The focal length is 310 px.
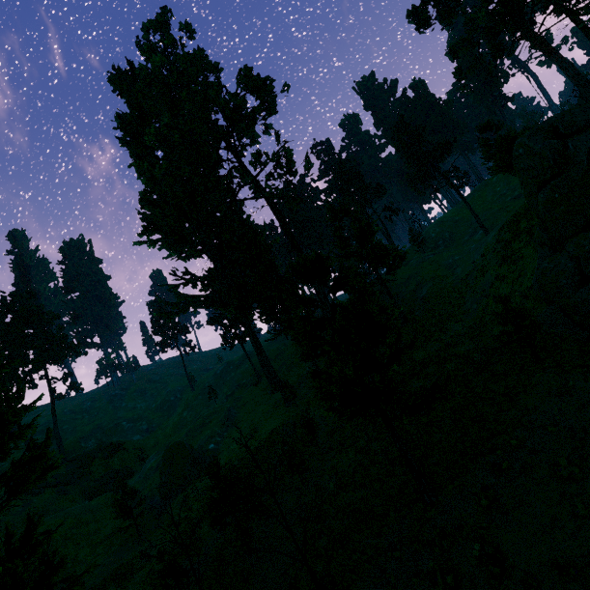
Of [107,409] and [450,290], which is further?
[107,409]

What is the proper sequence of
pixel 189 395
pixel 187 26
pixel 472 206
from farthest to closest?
pixel 189 395 > pixel 472 206 > pixel 187 26

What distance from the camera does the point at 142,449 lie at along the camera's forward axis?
177 ft

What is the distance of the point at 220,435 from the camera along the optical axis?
41.4 m

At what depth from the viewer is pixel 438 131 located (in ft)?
237

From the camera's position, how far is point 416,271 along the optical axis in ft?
150

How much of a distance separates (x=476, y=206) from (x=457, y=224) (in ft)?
21.9

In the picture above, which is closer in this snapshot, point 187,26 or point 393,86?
point 187,26

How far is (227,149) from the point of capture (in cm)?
4815

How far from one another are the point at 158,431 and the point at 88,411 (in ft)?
85.9

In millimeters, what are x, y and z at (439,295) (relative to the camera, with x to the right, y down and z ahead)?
(16558, 4, 35323)

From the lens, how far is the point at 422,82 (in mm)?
73385

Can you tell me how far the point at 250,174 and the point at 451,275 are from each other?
31368 mm

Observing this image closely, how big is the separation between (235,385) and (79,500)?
2904cm

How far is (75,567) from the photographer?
102ft

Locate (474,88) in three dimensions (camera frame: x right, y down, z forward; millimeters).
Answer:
(41722, -48014, 71391)

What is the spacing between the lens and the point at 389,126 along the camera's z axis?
254ft

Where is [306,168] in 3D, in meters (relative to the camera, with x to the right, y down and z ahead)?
(1.37, -15.04, 36.63)

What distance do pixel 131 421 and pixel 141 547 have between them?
45856 millimetres

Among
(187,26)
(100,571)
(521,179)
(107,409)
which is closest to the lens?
(521,179)

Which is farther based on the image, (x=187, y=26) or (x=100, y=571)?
(x=187, y=26)

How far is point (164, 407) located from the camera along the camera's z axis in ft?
240

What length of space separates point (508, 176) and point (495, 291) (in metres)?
51.8
